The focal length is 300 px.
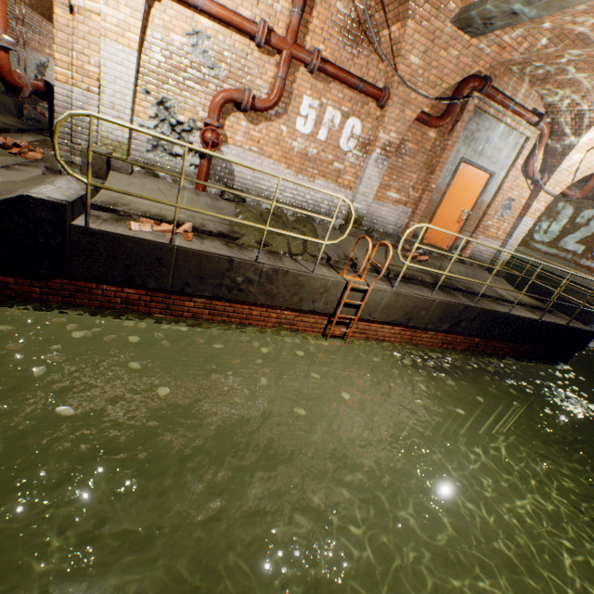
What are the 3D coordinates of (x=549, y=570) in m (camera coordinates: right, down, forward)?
(6.31, 6.82, 7.41)

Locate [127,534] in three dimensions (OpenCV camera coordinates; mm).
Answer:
(-2903, 4064, 5090)

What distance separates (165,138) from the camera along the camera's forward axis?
3568 mm

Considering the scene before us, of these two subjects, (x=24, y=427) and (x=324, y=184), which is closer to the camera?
(x=24, y=427)

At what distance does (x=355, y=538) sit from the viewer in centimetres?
637

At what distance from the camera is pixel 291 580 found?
5414mm

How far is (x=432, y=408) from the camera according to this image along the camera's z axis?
26.9ft

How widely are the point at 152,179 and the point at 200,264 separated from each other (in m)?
2.37

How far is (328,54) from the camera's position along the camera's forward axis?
5.50 m

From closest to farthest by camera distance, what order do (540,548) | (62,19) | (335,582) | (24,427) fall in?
(62,19) → (24,427) → (335,582) → (540,548)

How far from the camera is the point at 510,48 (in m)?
5.16

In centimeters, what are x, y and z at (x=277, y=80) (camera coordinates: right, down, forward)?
(-34, -389, 533)

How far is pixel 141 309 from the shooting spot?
177 inches

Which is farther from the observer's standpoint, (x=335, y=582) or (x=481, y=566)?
(x=481, y=566)

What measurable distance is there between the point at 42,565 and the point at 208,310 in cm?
457

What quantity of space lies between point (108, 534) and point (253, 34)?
871 cm

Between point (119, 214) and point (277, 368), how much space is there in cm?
377

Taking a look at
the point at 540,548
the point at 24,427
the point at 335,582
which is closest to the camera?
the point at 24,427

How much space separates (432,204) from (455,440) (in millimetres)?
7037

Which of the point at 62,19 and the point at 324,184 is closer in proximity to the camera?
the point at 62,19

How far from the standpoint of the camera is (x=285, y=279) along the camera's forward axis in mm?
4879

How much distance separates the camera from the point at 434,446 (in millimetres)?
8805

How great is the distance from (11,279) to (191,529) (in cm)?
509
